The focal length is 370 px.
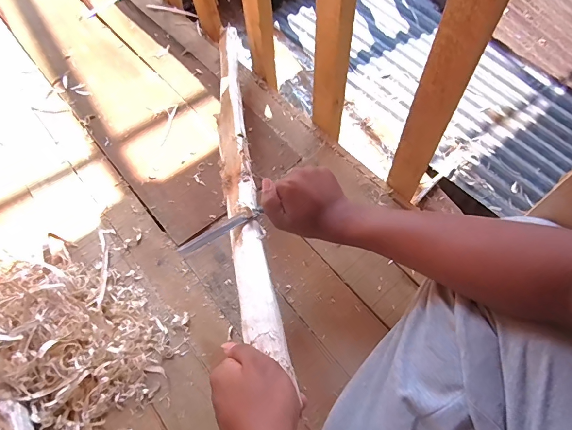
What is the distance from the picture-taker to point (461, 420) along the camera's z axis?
1.181ft

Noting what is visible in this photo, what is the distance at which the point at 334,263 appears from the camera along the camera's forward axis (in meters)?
0.60

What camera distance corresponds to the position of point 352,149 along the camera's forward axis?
131.7 centimetres

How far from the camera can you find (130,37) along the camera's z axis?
88.7 cm

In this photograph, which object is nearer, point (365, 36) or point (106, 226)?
point (106, 226)

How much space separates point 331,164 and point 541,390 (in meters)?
0.46

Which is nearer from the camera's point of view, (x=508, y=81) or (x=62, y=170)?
(x=62, y=170)

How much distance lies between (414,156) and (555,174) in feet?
3.61

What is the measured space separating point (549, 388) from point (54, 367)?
1.885ft

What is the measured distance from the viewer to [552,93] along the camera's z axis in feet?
4.90

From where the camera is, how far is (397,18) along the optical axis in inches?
62.70

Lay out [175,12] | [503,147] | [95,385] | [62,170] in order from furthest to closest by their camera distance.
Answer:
[503,147], [175,12], [62,170], [95,385]

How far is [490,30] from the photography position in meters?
0.38

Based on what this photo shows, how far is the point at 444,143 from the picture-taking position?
134.3 cm

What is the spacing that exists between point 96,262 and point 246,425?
435mm

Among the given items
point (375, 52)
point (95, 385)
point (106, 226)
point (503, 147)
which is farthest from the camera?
point (375, 52)

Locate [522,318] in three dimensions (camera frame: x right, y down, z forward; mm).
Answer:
(228, 99, 357)

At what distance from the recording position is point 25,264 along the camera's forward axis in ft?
1.97

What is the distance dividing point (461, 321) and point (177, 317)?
397mm

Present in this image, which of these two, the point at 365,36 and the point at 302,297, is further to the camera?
the point at 365,36

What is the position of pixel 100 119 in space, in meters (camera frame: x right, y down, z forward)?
(-0.381, -0.195, 0.762)

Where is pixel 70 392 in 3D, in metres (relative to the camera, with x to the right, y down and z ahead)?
(-0.288, 0.236, 0.495)

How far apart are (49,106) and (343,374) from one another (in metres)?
0.80
